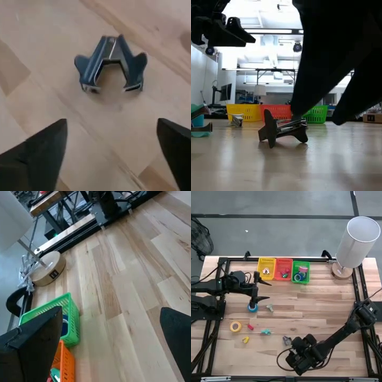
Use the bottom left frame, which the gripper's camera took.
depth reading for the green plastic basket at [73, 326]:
36 centimetres
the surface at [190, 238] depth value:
39 centimetres
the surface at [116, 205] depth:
60 centimetres
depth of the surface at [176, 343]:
9 centimetres
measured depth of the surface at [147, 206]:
57 centimetres
